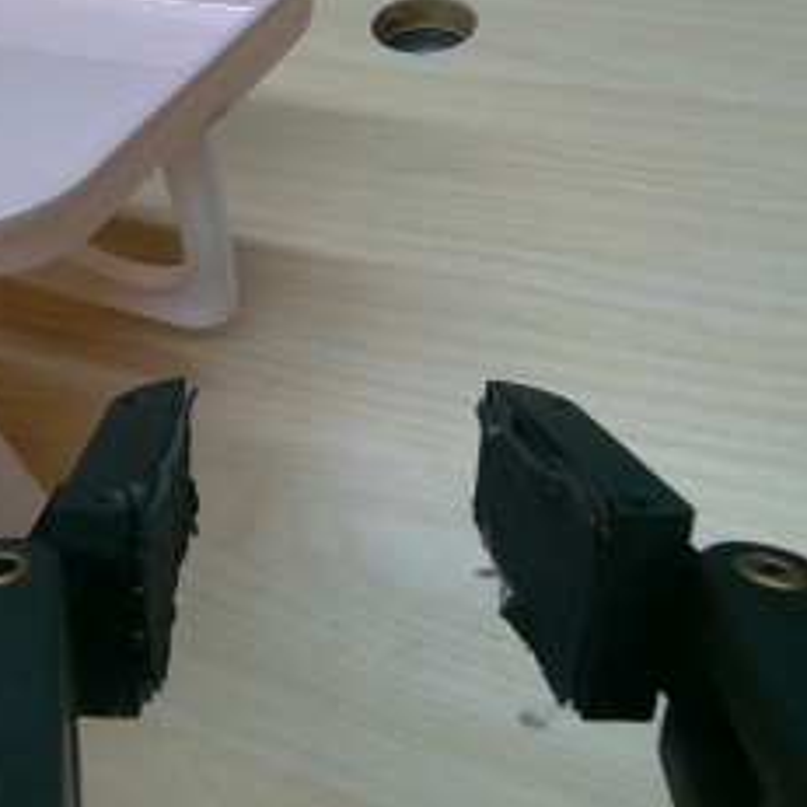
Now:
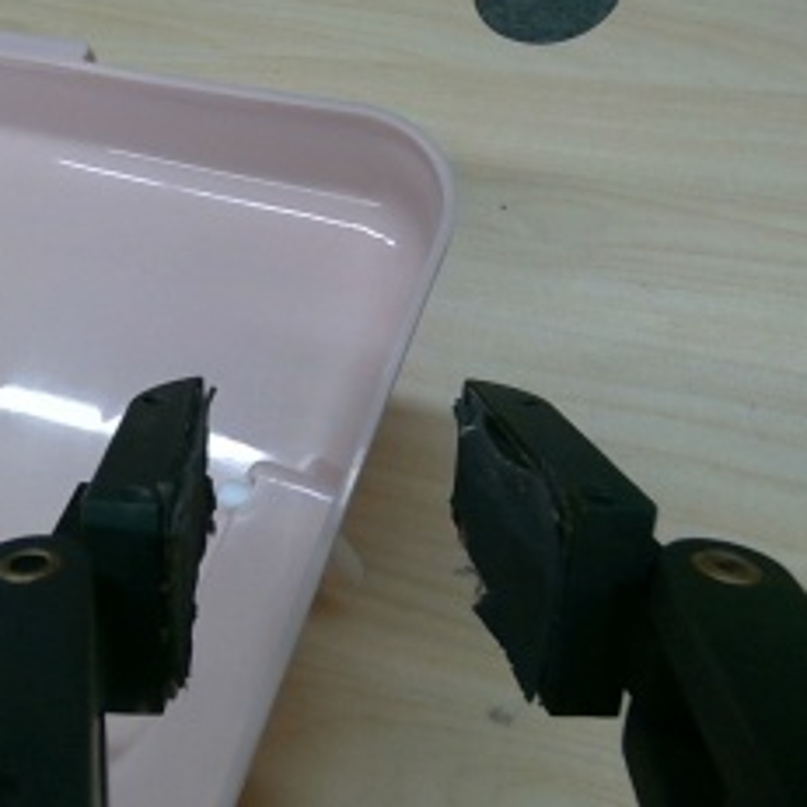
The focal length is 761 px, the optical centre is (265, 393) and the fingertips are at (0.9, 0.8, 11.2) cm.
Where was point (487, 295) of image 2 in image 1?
[365, 187]
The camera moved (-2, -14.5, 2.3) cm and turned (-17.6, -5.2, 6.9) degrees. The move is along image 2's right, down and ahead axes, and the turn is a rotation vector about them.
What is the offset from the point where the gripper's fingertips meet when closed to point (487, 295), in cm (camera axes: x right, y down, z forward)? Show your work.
In image 1: (365, 187)
Lens distortion: small
With the camera's turn undone = (365, 187) rotated by (17.6, 5.2, -6.9) degrees = (412, -120)
Disparity in y = -120 - 295 = -415 px
Pixels from centre = -120 - 393 = -513 px
Depth = (focal length · move down - pixels from centre · move ahead) / disparity = (761 · (-14.5) - (-513) · 2.3) / (-415) = (-11034.5 - (-1179.9)) / (-415) = -9854.6 / (-415) = 23.7 cm
Right of the camera = (x - centre x) · depth / focal length = (487 - 265) · 23.7 / 761 = 6.9 cm
Down from the camera = (y - centre y) · depth / focal length = (295 - 393) · 23.7 / 761 = -3.1 cm
From the fingertips = (right, down, depth) - fingertips = (6.9, -3.1, 23.7) - (0.9, 0.8, 11.2) = (6.0, -3.9, 12.5) cm
Between the fingers? no
